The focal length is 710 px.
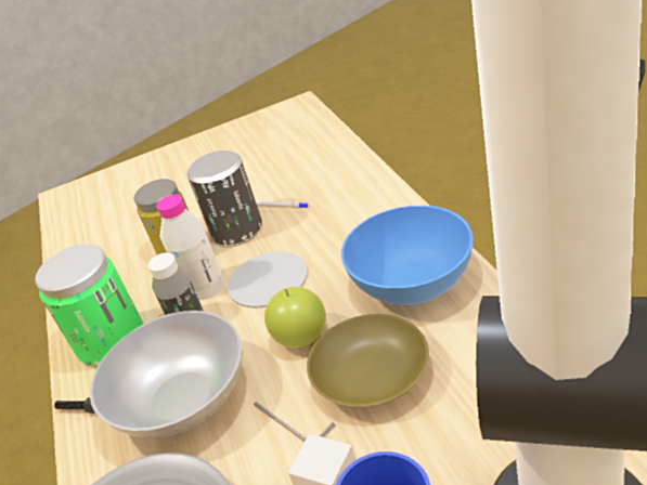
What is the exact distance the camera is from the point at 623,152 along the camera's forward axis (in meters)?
0.32

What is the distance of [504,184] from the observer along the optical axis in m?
0.34

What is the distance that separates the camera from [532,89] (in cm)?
30.0

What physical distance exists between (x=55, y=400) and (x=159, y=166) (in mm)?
499

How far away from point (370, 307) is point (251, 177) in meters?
0.38

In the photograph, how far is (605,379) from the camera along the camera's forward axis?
1.265ft

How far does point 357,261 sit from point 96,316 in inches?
11.65

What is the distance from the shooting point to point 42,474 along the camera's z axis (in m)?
1.82

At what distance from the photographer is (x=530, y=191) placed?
33.1cm

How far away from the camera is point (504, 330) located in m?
0.41

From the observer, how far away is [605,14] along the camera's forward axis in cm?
27.9

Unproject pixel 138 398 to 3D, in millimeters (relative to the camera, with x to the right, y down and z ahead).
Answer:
(-197, 166, 748)

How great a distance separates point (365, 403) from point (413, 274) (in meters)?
0.19

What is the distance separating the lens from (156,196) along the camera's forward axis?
0.88 meters

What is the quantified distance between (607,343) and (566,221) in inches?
3.43

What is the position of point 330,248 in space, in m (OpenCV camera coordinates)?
(0.008, 0.008, 0.896)

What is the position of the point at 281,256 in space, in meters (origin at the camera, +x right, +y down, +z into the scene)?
(-0.054, 0.017, 0.899)
